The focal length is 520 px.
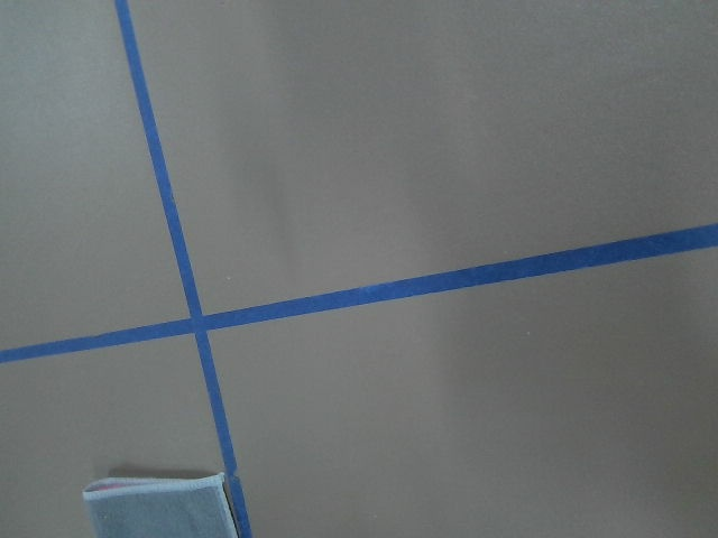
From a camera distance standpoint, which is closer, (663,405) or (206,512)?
(663,405)

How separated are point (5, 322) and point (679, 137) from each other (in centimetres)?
47.8

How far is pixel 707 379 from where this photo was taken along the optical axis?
9.46 inches

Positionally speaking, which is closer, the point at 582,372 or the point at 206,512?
the point at 582,372

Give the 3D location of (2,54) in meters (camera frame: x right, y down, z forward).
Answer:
(-0.265, -0.159, 0.382)

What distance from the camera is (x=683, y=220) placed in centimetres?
23.6

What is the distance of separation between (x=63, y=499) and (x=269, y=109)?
35.2 centimetres

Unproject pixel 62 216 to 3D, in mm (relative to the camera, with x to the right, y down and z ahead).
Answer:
(-218, -37, 379)

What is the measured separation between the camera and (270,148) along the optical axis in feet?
1.016

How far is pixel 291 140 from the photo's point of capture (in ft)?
0.998

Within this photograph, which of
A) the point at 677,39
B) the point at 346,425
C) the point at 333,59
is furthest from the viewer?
the point at 346,425

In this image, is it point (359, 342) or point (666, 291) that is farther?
point (359, 342)

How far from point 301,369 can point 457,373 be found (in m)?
0.096

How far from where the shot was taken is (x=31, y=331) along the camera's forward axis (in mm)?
405

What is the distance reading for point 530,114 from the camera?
0.837 ft

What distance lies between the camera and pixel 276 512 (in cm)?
33.6

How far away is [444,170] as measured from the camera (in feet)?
0.898

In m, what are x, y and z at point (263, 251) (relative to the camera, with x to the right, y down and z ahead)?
(-0.059, -0.010, 0.320)

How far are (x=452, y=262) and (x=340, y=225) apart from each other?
6.8 centimetres

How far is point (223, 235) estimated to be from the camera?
1.080ft

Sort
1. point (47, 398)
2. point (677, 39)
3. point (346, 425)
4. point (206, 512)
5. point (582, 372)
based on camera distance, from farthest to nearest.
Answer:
point (47, 398) → point (206, 512) → point (346, 425) → point (582, 372) → point (677, 39)

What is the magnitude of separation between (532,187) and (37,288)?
1.200 ft

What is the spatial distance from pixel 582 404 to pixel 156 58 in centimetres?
32.5
